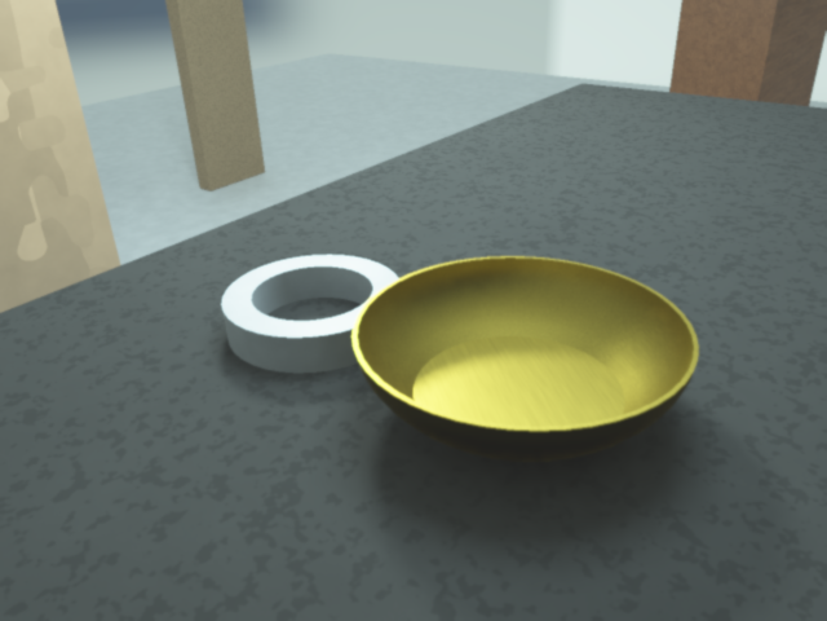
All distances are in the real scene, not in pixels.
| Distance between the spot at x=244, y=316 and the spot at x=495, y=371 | 0.15 m |
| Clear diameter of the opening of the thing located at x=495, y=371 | 0.16 m |
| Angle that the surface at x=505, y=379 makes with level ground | 0° |
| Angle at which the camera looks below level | 28° |
